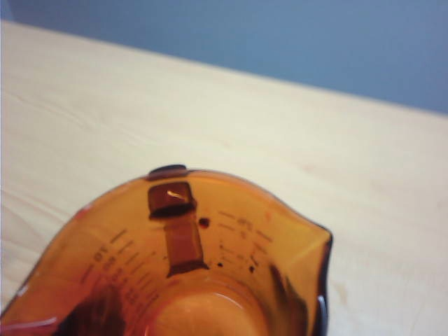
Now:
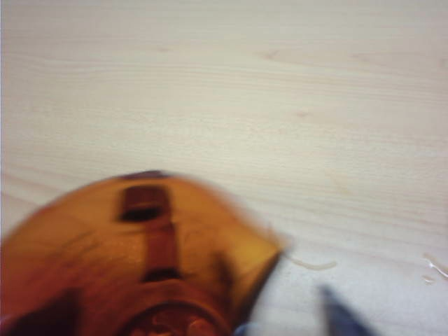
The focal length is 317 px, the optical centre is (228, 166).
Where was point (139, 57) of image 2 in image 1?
[207, 146]
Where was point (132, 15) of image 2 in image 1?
[203, 101]
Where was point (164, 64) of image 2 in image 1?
[225, 158]
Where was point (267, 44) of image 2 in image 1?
[305, 154]
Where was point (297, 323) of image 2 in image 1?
out of view
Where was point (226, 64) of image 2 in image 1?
[272, 168]
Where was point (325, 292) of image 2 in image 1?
out of view
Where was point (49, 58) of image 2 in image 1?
[139, 133]
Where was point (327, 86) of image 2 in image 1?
[347, 207]
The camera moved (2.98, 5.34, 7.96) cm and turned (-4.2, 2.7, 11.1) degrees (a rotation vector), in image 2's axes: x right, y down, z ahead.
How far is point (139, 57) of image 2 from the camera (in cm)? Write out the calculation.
Match in image 1: (207, 146)
Lens distortion: small
Corrected for the turn = (207, 146) rotated by (4.2, -2.7, -11.1) degrees = (186, 128)
Shift in y = 128 - 57 = 71 px
Pixels from centre = 128 - 166 = -38 px
Depth = (focal length × move down - pixels from centre × move ahead) / shift = (317 × 5.34 - (-38) × 7.96) / 71 = (1692.78 - (-302.48)) / 71 = 1995.26 / 71 = 28.1 cm
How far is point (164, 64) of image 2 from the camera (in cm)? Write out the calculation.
Match in image 1: (225, 158)
Lens distortion: small
Corrected for the turn = (225, 158) rotated by (4.2, -2.7, -11.1) degrees = (206, 137)
Shift in y = 137 - 64 = 73 px
Pixels from centre = 137 - 166 = -29 px
Depth = (focal length × move down - pixels from centre × move ahead) / shift = (317 × 5.34 - (-29) × 7.96) / 73 = (1692.78 - (-230.84)) / 73 = 1923.62 / 73 = 26.4 cm
